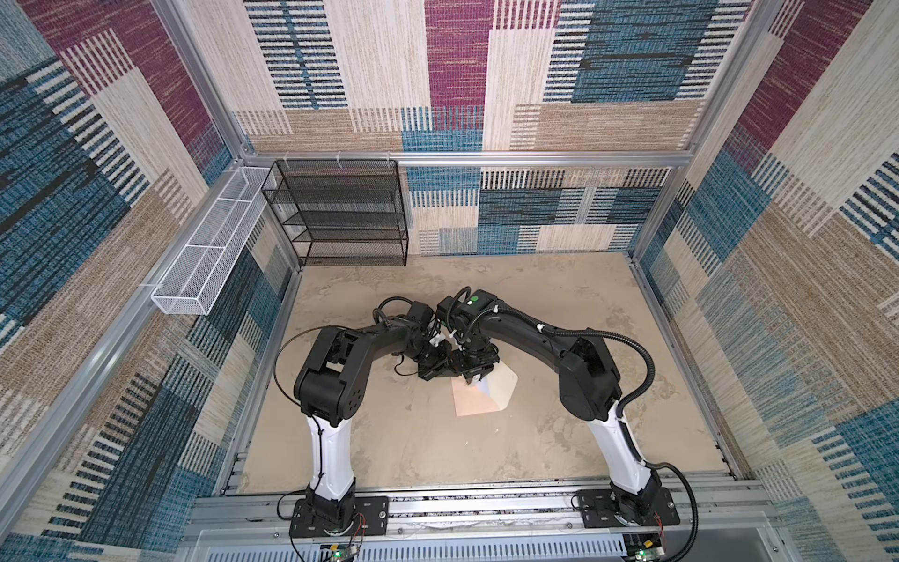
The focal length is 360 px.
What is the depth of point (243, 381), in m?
0.952
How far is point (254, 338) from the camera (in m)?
1.013
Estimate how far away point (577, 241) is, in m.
1.231
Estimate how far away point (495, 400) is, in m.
0.915
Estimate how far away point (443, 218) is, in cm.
114.4
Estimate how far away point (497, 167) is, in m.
1.011
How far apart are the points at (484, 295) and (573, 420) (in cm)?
42.6
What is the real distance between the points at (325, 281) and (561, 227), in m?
0.807
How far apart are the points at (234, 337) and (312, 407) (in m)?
0.511
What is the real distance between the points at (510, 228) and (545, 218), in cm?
11.6
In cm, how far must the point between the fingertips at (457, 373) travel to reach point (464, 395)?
6.2
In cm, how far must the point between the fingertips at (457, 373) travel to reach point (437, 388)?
6.5
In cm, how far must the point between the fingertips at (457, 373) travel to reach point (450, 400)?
7.1
